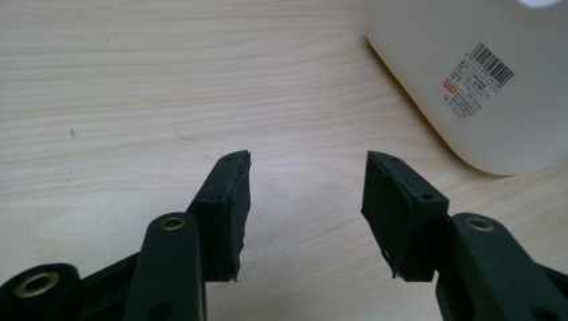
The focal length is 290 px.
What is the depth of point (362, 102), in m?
0.20
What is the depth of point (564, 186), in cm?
19.2
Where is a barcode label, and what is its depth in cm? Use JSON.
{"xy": [481, 55], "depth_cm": 14.5}
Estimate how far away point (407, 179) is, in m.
0.08
